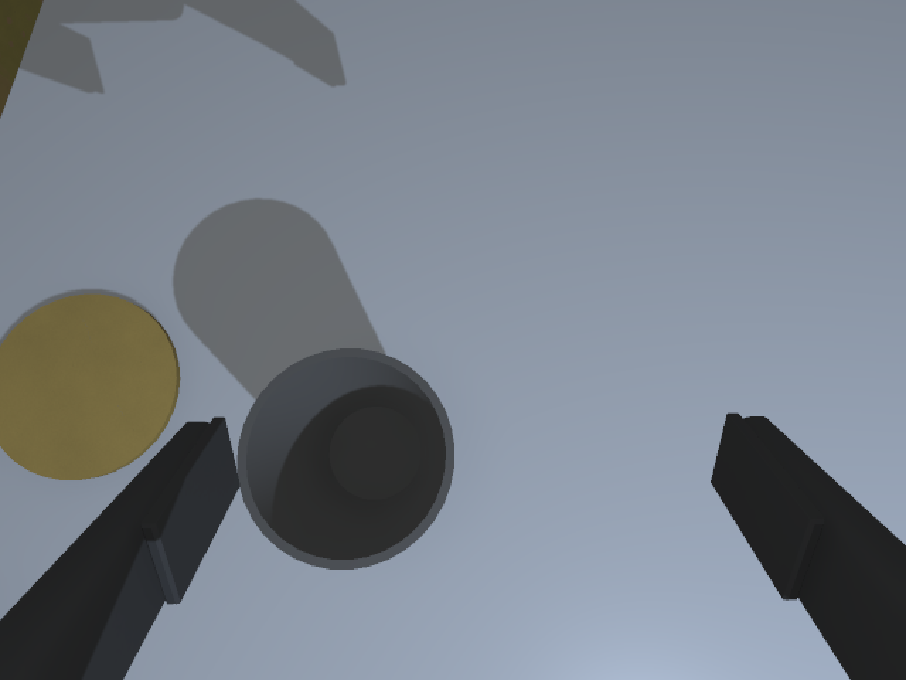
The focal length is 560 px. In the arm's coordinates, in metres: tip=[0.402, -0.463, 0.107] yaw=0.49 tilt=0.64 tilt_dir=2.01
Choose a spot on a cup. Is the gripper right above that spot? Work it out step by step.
Cup: pixel (346, 459)
Where the gripper would land if lowered vertically: (451, 447)
Gap right in the picture: about -0.051 m
Gap up in the picture: about -0.006 m
Picture right, in the arm's axes = (cos(yaw), sin(yaw)) = (cos(0.49), sin(0.49)) = (0.882, 0.471)
Picture up, in the arm's axes = (-sin(yaw), cos(yaw)) = (-0.471, 0.882)
Move = gap right * picture right + gap up * picture up = -0.051 * (0.882, 0.471) + (-0.006) * (-0.471, 0.882) = (-0.042, -0.029) m
New position = tip + move = (0.402, -0.463) + (-0.042, -0.029) = (0.360, -0.492) m
Length of the move = sqrt((-0.042)^2 + (-0.029)^2) = 0.051 m
Lined up (within 0.02 m)? 0.051 >= 0.02, so no
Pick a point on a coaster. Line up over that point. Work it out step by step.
Coaster: pixel (85, 387)
Where the gripper would land if lowered vertically: (451, 447)
Gap right in the picture: about -0.178 m
Gap up in the picture: about 0.030 m
Picture right, in the arm's axes = (cos(yaw), sin(yaw)) = (cos(0.49), sin(0.49)) = (0.882, 0.471)
Picture up, in the arm's axes = (-sin(yaw), cos(yaw)) = (-0.471, 0.882)
Move = gap right * picture right + gap up * picture up = -0.178 * (0.882, 0.471) + 0.030 * (-0.471, 0.882) = (-0.171, -0.057) m
New position = tip + move = (0.402, -0.463) + (-0.171, -0.057) = (0.231, -0.520) m
Length of the move = sqrt((-0.171)^2 + (-0.057)^2) = 0.180 m
Lined up before moving (within 0.02 m)? 0.180 >= 0.02, so no
